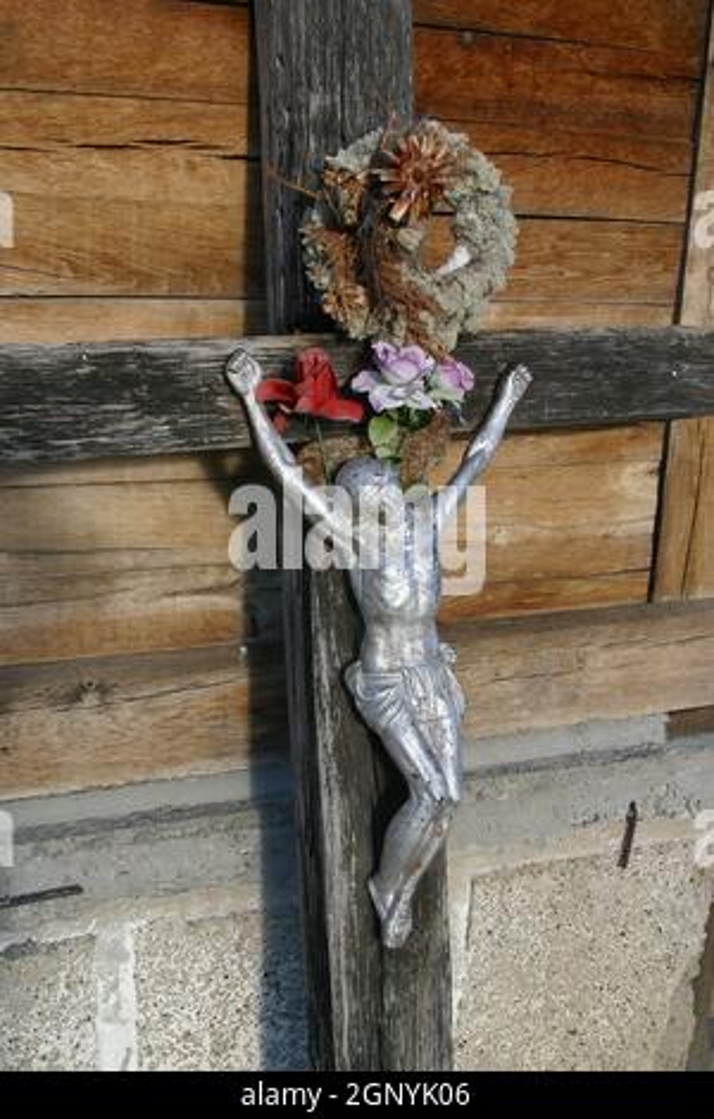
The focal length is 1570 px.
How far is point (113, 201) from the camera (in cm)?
164.7
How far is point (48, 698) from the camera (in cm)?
176.2
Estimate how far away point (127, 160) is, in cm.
164.3
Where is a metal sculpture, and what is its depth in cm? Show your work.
Position in the image: (396, 627)
Opposite edges: (243, 351), (405, 936)
Span in pixels = √((405 - 243)² + (936 - 351)²) = 607 px
Real span ≈ 61.0 cm
Distance = focal length · real span / span in pixels = 1570 · 61.0 / 607 = 157.8 cm
